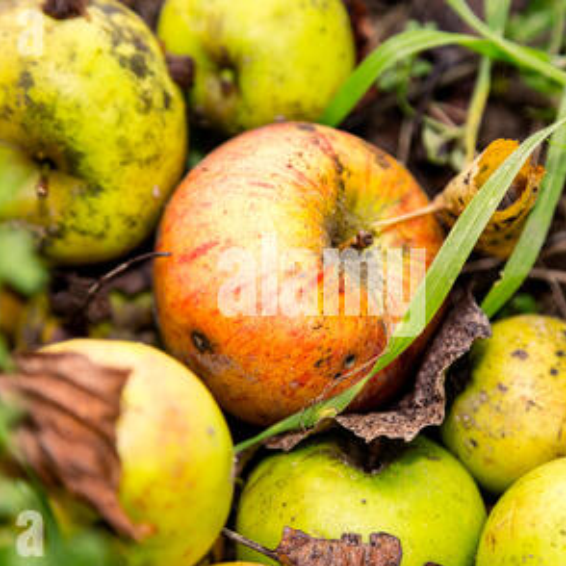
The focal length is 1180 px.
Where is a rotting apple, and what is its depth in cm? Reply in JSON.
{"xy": [289, 270], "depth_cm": 29.1}
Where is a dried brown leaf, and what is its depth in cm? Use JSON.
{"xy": [72, 428], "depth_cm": 24.5}
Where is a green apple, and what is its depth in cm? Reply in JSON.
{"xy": [366, 501], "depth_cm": 28.8}
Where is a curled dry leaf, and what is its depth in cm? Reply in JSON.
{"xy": [337, 555], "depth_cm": 27.9}
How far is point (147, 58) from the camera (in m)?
0.32
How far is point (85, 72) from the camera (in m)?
0.31
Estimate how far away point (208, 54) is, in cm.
34.0
